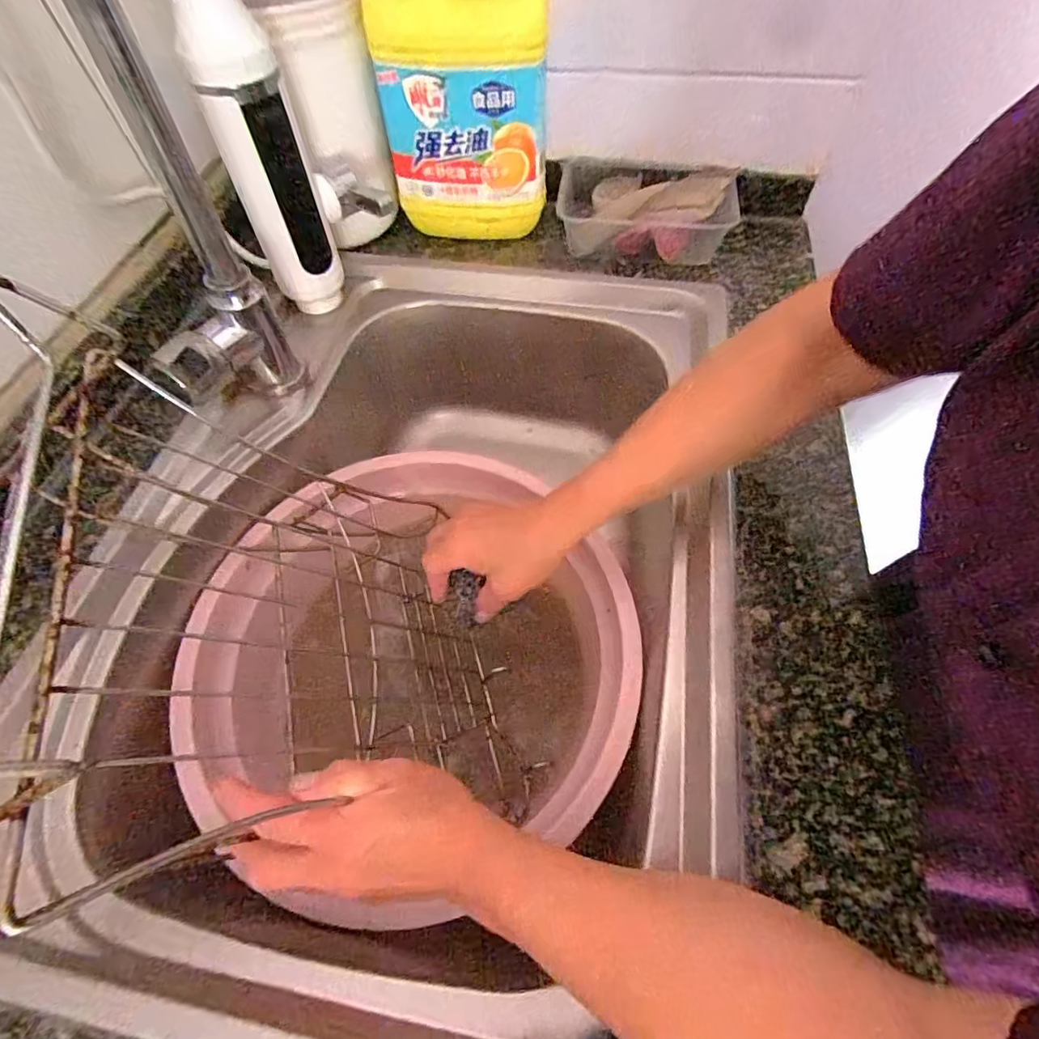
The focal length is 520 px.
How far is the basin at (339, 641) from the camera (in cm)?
44.4
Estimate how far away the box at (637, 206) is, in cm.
54.0
